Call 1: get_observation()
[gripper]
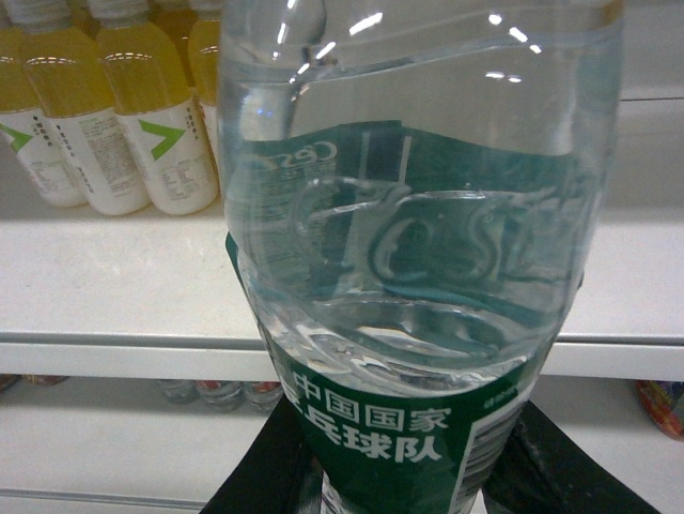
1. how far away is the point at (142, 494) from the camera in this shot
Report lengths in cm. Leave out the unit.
49.1
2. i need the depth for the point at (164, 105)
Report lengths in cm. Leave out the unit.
33.8
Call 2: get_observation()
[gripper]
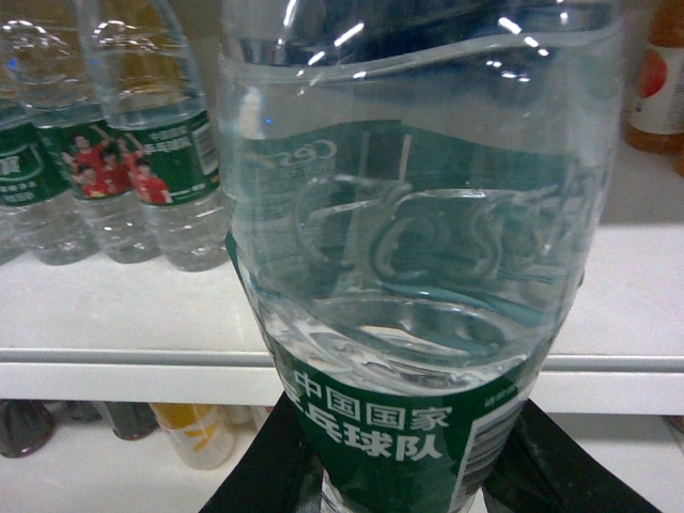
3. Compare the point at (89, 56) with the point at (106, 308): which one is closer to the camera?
point at (89, 56)
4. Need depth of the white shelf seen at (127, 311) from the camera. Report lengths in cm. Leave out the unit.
30.6
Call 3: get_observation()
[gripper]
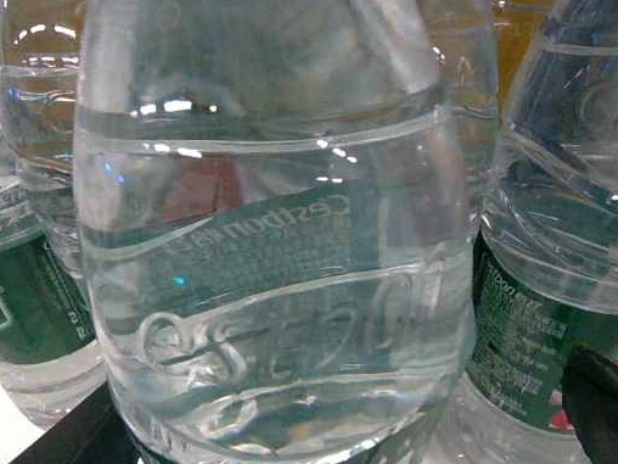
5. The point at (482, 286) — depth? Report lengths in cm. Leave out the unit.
14.4
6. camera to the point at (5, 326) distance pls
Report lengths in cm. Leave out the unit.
16.8
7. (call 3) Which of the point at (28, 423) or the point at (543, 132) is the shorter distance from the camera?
point at (543, 132)
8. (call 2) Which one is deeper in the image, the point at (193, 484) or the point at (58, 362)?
point at (193, 484)
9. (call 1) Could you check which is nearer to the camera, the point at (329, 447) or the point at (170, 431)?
point at (329, 447)
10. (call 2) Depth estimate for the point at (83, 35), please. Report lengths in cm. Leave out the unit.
24.4
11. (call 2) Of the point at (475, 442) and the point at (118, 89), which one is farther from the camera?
point at (118, 89)
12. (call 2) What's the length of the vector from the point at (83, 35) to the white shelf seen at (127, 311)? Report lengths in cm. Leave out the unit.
17.6
